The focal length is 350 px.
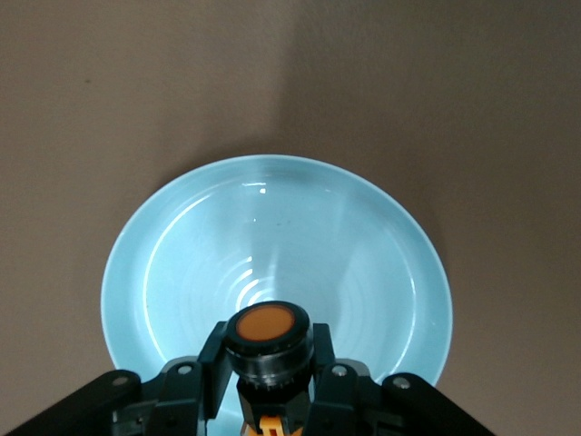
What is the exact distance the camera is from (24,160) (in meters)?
0.189

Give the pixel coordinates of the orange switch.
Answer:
[267,327]

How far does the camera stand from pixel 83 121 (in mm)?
182

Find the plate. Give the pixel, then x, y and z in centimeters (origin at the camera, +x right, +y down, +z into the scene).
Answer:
(272, 227), at (-1.1, 0.3, 18.7)

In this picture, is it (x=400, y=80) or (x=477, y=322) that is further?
(x=477, y=322)

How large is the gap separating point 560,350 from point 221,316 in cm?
20.0

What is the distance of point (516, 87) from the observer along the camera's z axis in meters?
0.169

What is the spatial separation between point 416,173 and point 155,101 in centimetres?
13.9

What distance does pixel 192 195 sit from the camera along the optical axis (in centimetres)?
18.0

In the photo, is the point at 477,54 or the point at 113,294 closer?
the point at 477,54

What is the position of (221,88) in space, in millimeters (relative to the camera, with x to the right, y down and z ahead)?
(-36, -66, 175)

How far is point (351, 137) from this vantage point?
7.01 inches

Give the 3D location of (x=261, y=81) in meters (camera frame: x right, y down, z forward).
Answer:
(-0.015, -0.069, 0.173)

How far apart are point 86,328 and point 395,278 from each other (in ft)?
0.619

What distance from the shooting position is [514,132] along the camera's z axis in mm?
174

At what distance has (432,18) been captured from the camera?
163 mm

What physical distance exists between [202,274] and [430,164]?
0.135m

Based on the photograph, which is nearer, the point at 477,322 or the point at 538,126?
the point at 538,126

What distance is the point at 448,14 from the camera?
6.37 inches
